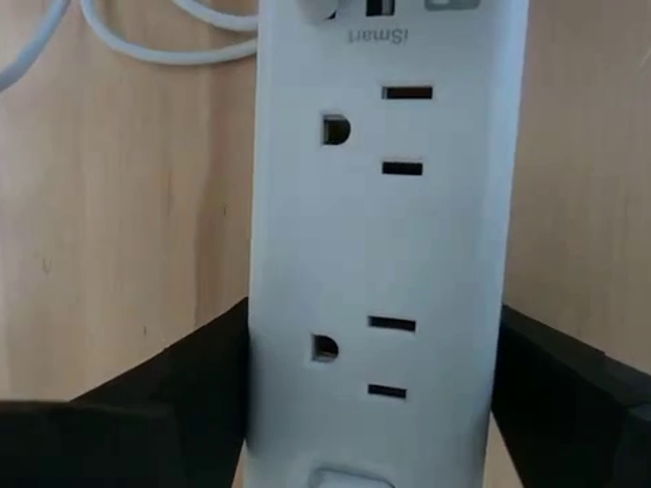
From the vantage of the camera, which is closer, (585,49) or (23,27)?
(585,49)

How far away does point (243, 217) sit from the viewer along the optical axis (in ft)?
0.425

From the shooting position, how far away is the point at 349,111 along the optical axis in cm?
7.6

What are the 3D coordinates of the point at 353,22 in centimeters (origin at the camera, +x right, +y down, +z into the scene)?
(0.5, -3.7, 7.4)

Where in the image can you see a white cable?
(159, 57)

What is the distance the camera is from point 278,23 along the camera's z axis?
0.078m

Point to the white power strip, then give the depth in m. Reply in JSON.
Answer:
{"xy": [383, 204], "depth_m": 0.075}

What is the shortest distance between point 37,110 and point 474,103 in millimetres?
147

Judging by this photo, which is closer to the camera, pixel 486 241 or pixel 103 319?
pixel 486 241

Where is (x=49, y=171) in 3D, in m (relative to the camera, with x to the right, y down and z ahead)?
(-0.094, -0.025, 0.149)

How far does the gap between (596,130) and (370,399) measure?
0.264 feet

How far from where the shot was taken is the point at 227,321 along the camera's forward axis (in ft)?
0.292

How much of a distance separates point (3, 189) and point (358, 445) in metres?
0.154

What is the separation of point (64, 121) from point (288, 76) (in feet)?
0.345

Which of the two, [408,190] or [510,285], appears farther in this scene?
[510,285]

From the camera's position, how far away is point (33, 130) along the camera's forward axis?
5.90 inches

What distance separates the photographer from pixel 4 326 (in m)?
0.162

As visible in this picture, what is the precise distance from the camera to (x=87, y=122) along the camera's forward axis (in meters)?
0.143

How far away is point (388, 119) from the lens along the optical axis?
0.244ft
